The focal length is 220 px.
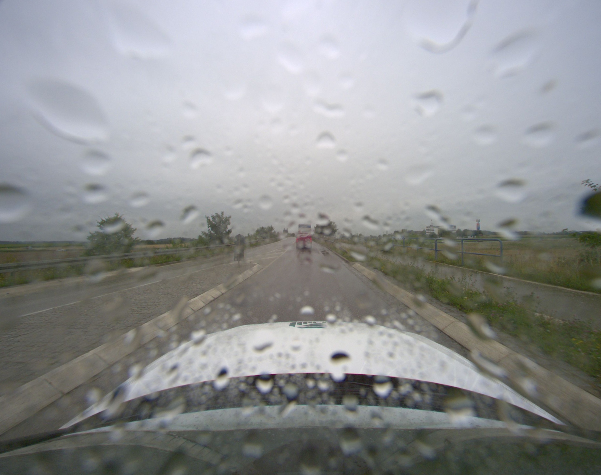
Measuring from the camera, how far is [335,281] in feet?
25.7

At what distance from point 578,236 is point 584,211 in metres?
1.03

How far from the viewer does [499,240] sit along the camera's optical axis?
25.7 ft

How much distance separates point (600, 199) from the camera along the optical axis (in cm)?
669

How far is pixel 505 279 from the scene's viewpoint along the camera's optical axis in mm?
7384

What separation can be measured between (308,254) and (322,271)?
1587 centimetres

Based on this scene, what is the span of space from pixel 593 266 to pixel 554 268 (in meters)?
0.71

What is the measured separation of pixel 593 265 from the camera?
5872 mm

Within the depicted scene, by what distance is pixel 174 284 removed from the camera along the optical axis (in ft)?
22.1

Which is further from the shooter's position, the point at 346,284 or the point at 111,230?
the point at 111,230

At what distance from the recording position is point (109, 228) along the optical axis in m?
17.2

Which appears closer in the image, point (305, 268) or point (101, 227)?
point (101, 227)

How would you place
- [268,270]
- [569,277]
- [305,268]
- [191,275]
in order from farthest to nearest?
[305,268] > [268,270] > [191,275] > [569,277]

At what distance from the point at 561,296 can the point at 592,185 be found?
187 inches

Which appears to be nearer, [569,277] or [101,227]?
[569,277]

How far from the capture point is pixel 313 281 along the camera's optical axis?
305 inches

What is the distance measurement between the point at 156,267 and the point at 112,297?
9.08 m

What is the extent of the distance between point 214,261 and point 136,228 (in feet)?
29.7

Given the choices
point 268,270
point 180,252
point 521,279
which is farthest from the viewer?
point 180,252

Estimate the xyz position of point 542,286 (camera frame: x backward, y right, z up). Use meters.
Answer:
(-5.90, 6.23, -1.31)

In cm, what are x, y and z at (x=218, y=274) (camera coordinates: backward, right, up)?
(-829, -320, -141)

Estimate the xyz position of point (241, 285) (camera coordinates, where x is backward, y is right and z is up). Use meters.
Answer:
(-7.48, -2.10, -1.62)

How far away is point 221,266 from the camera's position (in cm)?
1093
